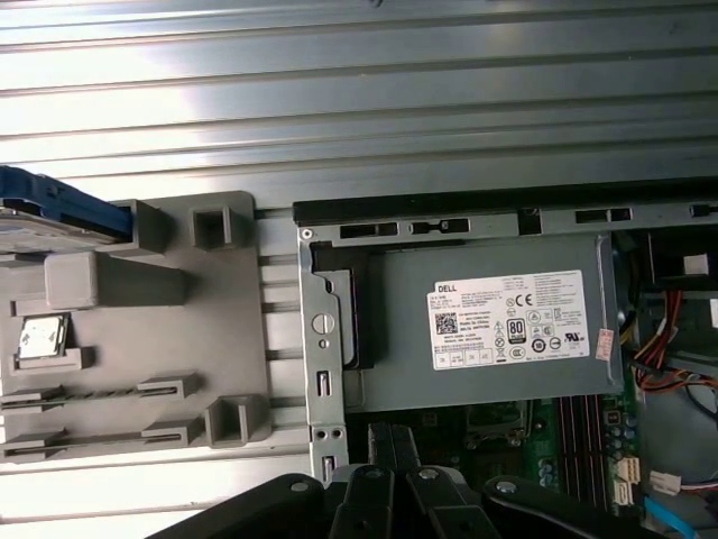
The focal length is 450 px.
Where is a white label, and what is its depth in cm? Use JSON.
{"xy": [494, 326], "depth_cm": 21.6}
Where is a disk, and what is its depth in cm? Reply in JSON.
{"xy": [56, 215], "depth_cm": 25.0}
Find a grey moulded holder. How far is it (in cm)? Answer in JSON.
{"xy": [214, 326], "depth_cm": 36.5}
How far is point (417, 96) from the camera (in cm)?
38.0
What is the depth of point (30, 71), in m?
0.379
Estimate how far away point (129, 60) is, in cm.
37.9
